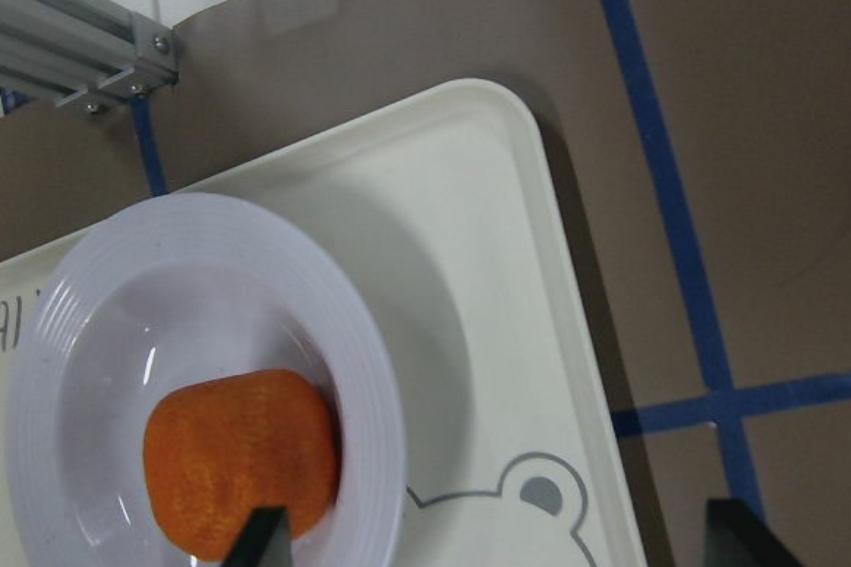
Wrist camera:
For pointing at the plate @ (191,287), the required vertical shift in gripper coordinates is up.
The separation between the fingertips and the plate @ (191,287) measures 0.207 m.
